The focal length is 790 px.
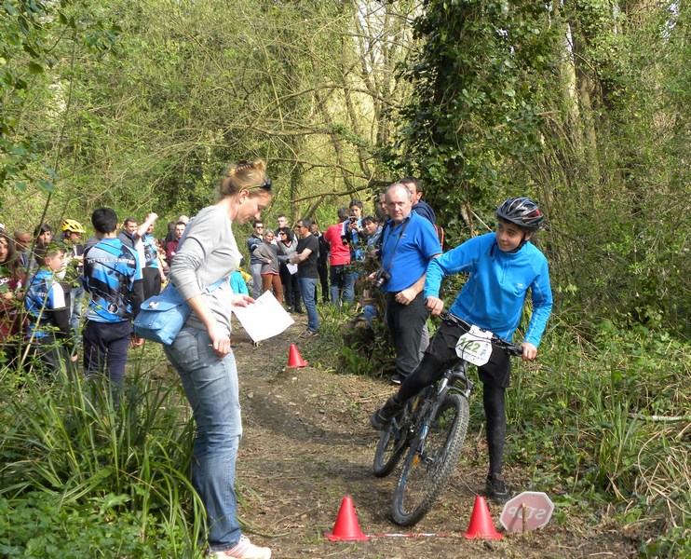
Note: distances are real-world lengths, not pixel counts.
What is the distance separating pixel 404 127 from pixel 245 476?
560cm

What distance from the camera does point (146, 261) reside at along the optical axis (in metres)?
11.7

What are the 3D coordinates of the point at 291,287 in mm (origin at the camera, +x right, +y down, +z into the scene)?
(-1161, 169, 16766)

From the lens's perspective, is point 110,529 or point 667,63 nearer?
point 110,529

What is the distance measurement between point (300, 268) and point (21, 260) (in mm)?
7007

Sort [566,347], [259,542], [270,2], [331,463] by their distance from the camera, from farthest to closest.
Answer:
[270,2], [566,347], [331,463], [259,542]

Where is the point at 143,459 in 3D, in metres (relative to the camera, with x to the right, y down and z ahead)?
(-1.10, 0.99, 4.31)

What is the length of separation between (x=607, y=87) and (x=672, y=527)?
7.91m

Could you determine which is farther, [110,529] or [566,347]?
[566,347]

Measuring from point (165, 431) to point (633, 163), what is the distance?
684 cm

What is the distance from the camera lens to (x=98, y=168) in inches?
649

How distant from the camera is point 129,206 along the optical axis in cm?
1877

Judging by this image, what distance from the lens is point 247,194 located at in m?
4.06

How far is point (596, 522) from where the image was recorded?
196 inches

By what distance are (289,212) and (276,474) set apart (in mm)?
14693

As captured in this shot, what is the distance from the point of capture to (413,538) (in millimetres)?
4664

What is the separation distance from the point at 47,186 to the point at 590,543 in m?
3.88

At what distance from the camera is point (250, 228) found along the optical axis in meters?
23.8

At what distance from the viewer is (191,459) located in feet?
14.5

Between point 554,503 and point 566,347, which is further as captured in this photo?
point 566,347

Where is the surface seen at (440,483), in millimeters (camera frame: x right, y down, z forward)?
(550, 1172, 4531)

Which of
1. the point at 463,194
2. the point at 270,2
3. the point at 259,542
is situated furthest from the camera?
the point at 270,2

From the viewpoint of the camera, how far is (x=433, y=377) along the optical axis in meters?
5.26
